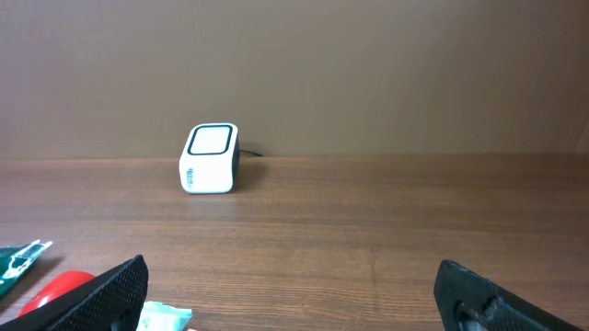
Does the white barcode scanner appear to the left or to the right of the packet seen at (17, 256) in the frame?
Right.
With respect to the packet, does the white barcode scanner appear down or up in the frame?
Up.
